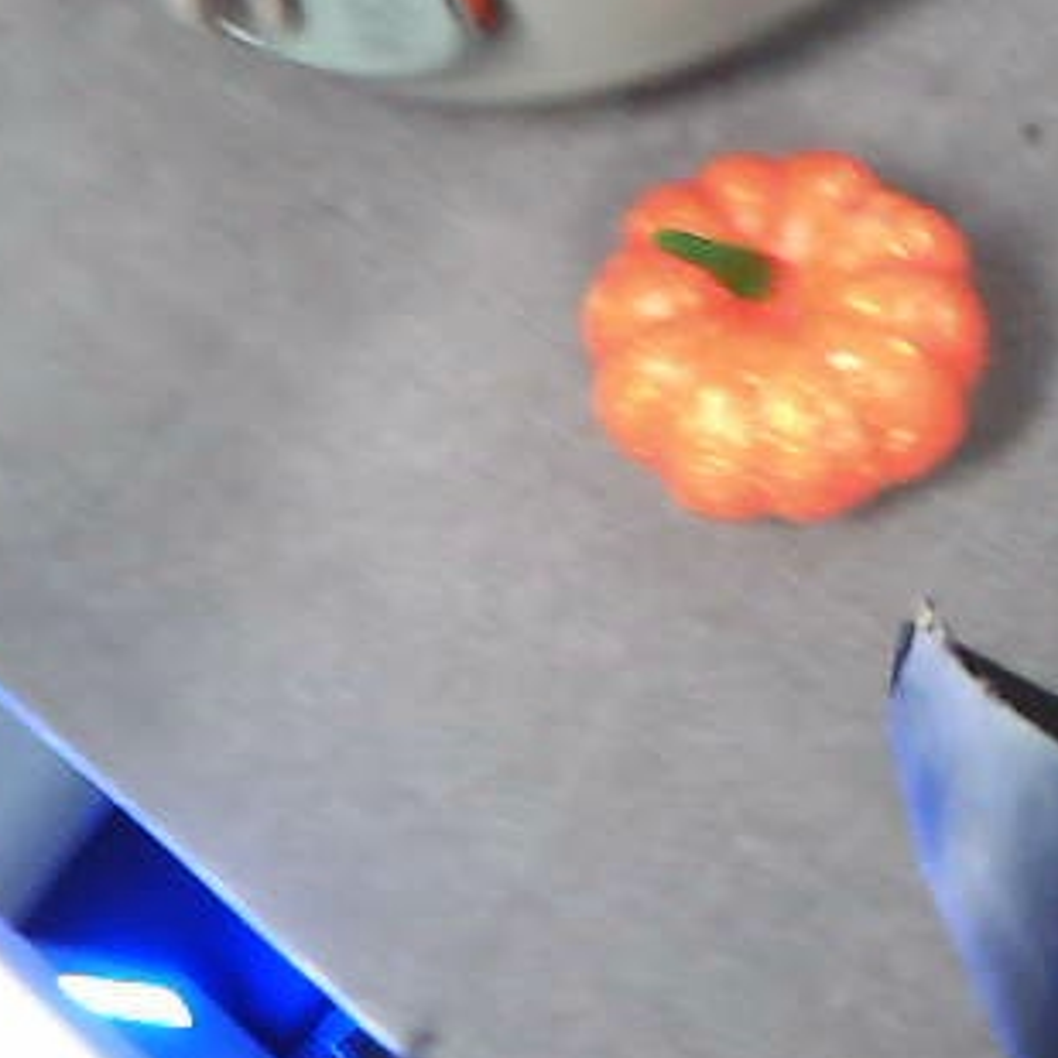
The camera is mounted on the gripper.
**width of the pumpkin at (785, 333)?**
approx. 8.1 cm

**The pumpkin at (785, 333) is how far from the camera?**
approx. 31.4 cm

